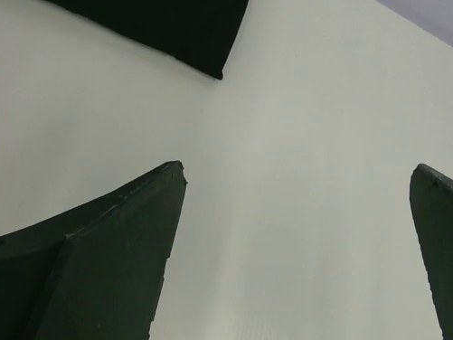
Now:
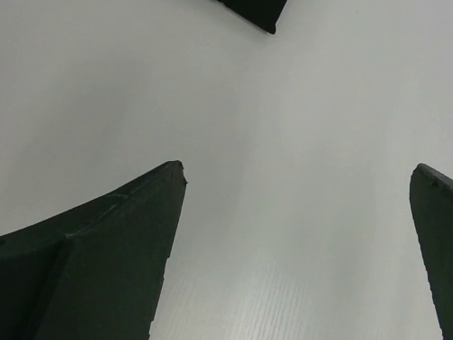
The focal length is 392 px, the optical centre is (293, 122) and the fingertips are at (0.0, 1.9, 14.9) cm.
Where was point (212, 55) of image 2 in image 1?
[167, 102]
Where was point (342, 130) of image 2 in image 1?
[296, 156]
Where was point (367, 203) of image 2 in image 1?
[331, 218]
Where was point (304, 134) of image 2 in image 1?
[260, 163]
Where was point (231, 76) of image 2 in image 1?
[186, 118]
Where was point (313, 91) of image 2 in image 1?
[264, 126]
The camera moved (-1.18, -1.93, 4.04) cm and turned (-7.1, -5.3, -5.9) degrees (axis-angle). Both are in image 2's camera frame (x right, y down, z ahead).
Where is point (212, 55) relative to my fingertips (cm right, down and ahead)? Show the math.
In image 1: (167, 102)
Lens distortion: small
Corrected for the turn = (167, 102) rotated by (7.1, 5.3, 5.9) degrees = (209, 43)
Disparity in y = 43 − 55 = -12 px
Pixels from centre = 43 − 122 = -79 px
Depth = (focal length × move down − pixels from centre × move ahead) / disparity = (392 × (-1.93) − (-79) × 4.04) / (-12) = (-756.56 − (-319.16)) / (-12) = -437.4 / (-12) = 36.4 cm
Right of the camera = (x − centre x) × depth / focal length = (212 − 293) × 36.4 / 392 = -7.5 cm
Down from the camera = (y − centre y) × depth / focal length = (55 − 122) × 36.4 / 392 = -6.2 cm
From the fingertips = (right, down, depth) − fingertips = (-7.5, -6.2, 36.4) − (0.0, 1.9, 14.9) = (-7.5, -8.1, 21.5) cm
If I closed now, would that point be between the fingertips? no
